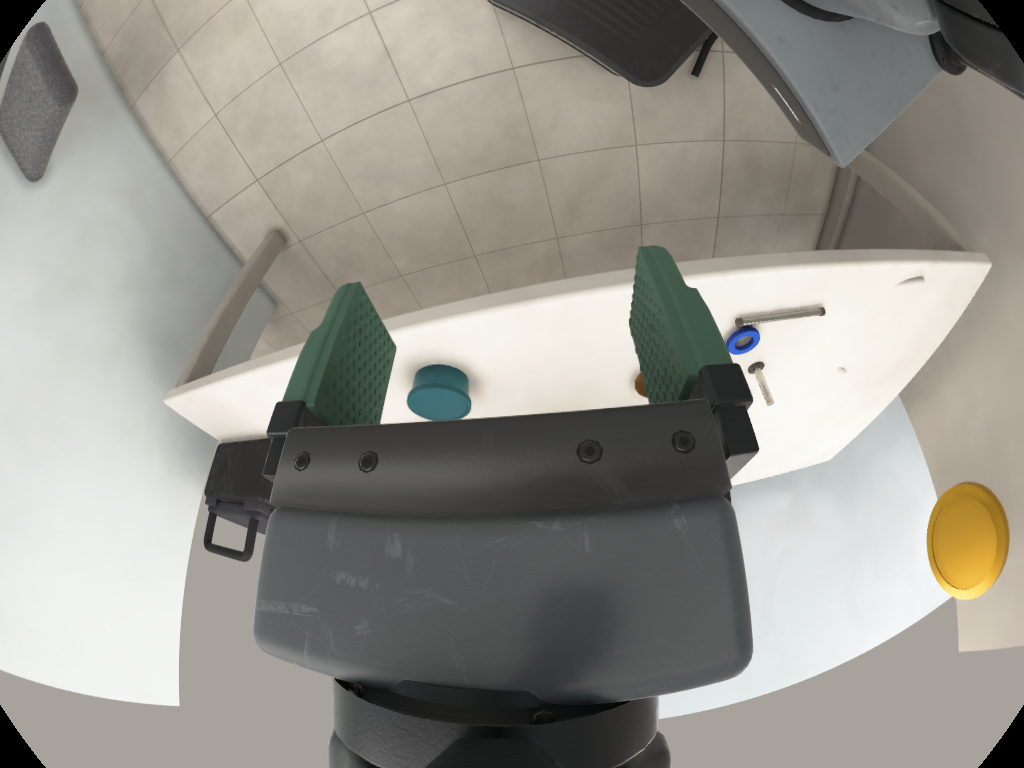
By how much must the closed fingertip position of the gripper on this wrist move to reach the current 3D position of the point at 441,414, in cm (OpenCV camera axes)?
(-11.3, 8.1, 46.7)

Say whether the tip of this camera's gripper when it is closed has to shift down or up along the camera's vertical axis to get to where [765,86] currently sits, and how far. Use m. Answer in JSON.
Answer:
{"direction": "up", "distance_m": 0.251}

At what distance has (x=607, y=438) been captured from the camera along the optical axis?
0.211 feet

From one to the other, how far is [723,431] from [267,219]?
57.97 inches

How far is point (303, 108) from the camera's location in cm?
72.6

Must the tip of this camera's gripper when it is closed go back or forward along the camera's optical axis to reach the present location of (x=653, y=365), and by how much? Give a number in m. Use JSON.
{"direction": "back", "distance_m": 0.022}

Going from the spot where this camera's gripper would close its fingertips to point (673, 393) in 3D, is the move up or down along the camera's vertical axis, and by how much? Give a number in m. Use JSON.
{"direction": "down", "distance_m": 0.033}

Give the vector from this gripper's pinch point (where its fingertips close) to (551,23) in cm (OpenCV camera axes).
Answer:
(8.0, -66.7, 32.7)

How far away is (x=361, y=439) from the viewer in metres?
0.072

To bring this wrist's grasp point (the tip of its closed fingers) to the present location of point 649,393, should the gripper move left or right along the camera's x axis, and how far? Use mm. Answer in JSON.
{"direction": "right", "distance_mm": 48}

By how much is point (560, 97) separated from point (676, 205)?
0.535 metres

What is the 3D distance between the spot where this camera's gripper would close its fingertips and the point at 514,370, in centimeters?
45.0

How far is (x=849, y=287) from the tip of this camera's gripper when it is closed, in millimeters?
619

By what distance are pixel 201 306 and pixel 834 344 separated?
1.822 metres

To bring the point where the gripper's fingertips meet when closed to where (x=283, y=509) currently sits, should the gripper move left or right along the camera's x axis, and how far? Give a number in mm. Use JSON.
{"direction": "left", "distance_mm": 45}

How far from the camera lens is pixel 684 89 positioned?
70.9 centimetres

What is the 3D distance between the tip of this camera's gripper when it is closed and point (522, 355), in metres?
0.419

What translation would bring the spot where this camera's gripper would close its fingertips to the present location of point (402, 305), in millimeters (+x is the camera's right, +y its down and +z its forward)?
(-449, -295, 1311)

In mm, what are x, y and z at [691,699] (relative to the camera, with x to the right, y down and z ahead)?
(690, 1213, 903)

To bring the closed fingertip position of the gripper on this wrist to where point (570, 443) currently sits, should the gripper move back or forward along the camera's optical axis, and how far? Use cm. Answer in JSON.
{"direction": "back", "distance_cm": 6.3}
